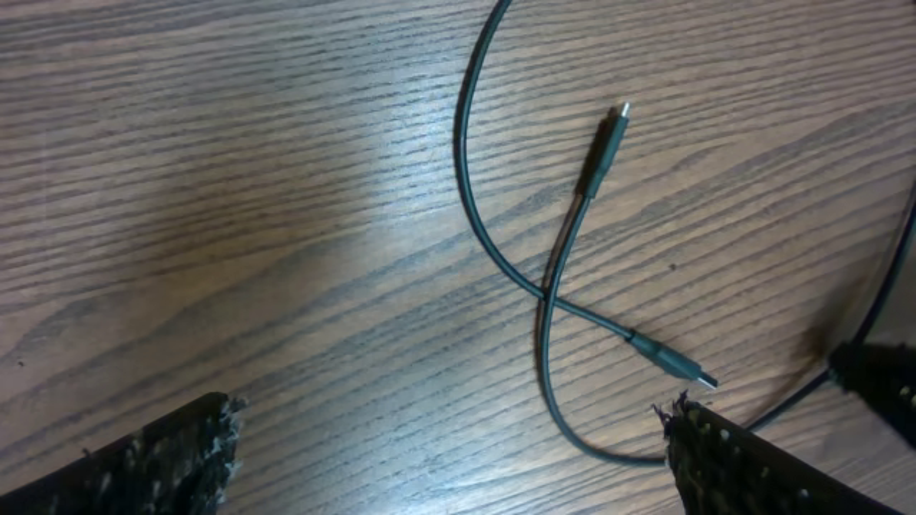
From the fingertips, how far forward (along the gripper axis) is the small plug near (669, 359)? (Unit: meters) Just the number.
0.103
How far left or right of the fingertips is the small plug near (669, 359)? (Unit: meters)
0.098 right
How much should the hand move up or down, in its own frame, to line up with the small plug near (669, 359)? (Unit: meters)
0.066 down
